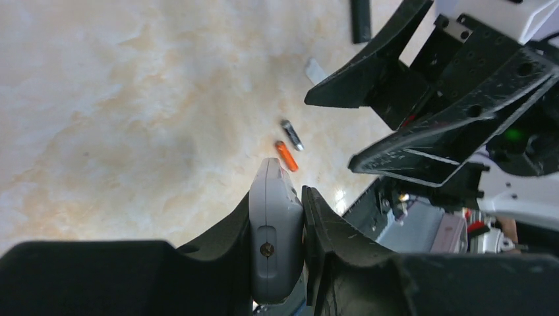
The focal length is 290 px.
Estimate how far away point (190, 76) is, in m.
0.237
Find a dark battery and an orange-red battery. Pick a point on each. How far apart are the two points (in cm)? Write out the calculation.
Dark battery: pixel (286, 124), depth ≈ 31.9 cm
Orange-red battery: pixel (280, 145), depth ≈ 31.9 cm
Difference in the image plane ≈ 2.4 cm
Depth difference = 31.9 − 31.9 = 0.0 cm
Straight-line distance = √(difference in the image plane² + depth difference²) = √(2.4² + 0.0²) = 2.4 cm
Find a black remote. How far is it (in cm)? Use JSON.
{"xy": [362, 26], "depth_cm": 39.5}
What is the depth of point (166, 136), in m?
0.230
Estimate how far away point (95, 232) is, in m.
0.203
